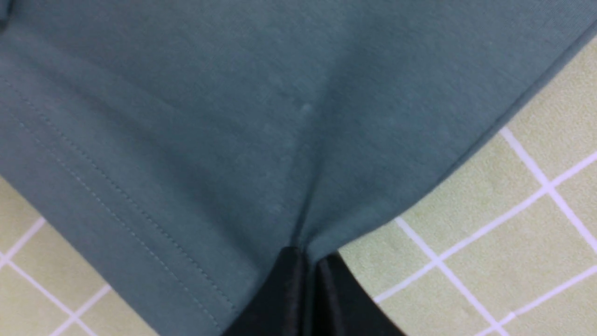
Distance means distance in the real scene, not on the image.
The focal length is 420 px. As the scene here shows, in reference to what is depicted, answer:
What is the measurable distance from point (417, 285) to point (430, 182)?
0.047 metres

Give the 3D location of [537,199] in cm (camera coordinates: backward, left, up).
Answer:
(-15.5, -8.7, -0.9)

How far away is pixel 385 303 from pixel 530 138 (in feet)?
0.277

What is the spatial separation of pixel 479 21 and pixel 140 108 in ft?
0.404

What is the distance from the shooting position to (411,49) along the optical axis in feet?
0.469

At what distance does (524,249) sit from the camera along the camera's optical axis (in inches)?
6.39

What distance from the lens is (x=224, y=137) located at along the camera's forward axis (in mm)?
158

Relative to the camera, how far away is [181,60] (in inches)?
6.06

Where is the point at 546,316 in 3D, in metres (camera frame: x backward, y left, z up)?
(-0.172, -0.100, -0.058)

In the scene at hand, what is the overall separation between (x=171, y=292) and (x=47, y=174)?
65 millimetres

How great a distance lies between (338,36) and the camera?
0.148 m

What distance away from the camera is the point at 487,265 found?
0.166 meters

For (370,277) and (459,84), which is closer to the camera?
(459,84)

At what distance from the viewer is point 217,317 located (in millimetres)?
161

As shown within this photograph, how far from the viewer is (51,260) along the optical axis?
183mm

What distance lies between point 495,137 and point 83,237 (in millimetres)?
158

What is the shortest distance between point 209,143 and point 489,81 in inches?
4.00

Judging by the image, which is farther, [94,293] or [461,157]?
[94,293]

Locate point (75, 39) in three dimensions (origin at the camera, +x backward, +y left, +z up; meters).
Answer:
(-0.154, 0.082, 0.049)

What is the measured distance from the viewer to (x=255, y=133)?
0.157m

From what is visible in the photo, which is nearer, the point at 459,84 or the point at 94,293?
the point at 459,84
